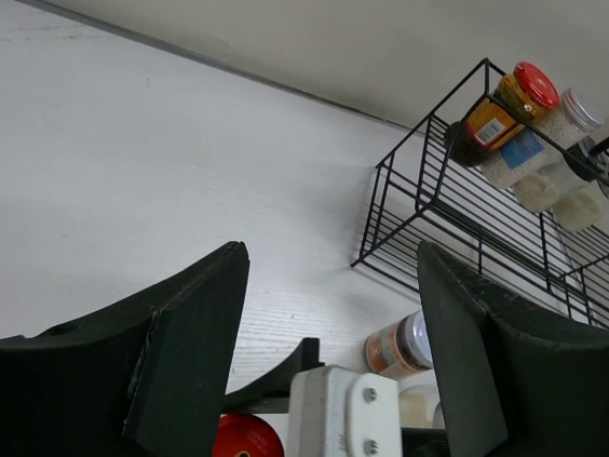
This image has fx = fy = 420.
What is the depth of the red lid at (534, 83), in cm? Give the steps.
Actual span ≈ 6.3 cm
Opposite edges: (518, 64), (555, 106)
Span in the image = √((555 - 518)² + (106 - 64)²) = 56 px
Distance from the camera = focal length × actual span / span in the image = 420 × 6.3 / 56 = 47.2 cm
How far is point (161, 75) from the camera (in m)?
0.55
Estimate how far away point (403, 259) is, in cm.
61.4
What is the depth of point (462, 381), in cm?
9.3
